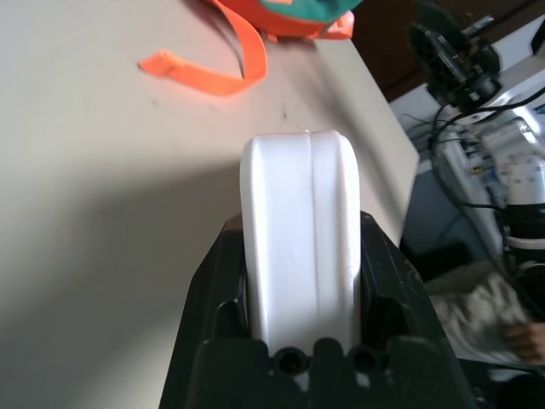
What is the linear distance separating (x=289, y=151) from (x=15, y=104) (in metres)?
0.148

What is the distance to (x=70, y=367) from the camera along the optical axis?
0.135 m

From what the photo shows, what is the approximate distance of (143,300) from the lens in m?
0.166

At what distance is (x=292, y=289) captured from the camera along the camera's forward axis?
87 mm

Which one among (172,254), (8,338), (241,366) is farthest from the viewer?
(172,254)

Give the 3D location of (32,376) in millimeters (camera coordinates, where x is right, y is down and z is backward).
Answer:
(-92, 64, -125)

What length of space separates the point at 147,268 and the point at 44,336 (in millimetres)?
53

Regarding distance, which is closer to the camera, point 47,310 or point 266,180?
point 266,180

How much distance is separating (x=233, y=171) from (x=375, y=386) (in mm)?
209

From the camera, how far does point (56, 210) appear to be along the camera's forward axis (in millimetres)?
153

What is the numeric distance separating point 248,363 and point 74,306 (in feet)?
0.385

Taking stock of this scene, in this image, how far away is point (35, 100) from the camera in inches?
6.44

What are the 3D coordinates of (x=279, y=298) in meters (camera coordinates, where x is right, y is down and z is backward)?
(0.001, 0.024, -0.087)

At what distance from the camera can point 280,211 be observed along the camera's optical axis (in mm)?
88

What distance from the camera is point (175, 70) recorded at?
23.4cm

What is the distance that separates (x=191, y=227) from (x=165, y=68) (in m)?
0.113

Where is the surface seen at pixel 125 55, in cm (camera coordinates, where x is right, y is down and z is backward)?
(-9.8, -9.8, -21.6)

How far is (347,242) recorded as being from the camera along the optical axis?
87mm

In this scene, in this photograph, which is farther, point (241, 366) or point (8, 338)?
point (8, 338)

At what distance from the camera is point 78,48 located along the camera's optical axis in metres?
0.192

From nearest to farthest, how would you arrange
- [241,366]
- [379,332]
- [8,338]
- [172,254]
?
1. [241,366]
2. [379,332]
3. [8,338]
4. [172,254]

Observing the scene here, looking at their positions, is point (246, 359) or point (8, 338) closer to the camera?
point (246, 359)

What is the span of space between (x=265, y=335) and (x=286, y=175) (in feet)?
0.138
